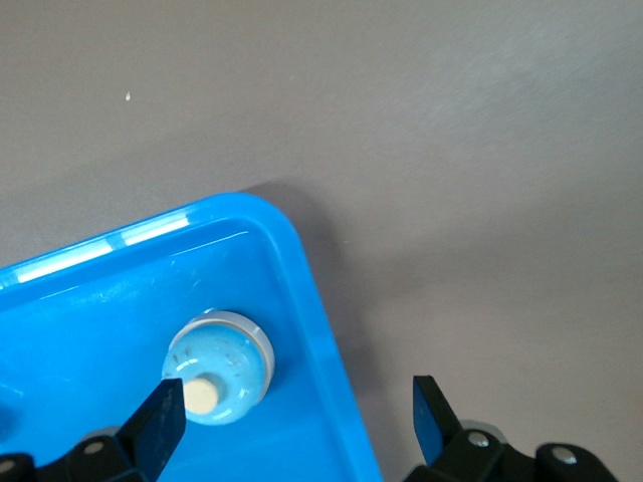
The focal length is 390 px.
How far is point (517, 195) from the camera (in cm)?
22.1
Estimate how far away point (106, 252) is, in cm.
20.7
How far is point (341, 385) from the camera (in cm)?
21.2
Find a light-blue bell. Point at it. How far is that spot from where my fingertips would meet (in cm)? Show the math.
Where the fingertips would meet: at (298, 384), depth: about 16.4 cm
Light-blue bell: at (219, 367), depth: about 21.0 cm
Ahead = object depth - fingertip depth = 21.0 - 16.4 = 4.6 cm
Right of the fingertips: about -4.6 cm
Down from the fingertips: about 0.8 cm
Straight-line distance = sqrt(ahead^2 + right^2 + down^2) = sqrt(4.6^2 + (-4.6)^2 + 0.8^2) = 6.6 cm
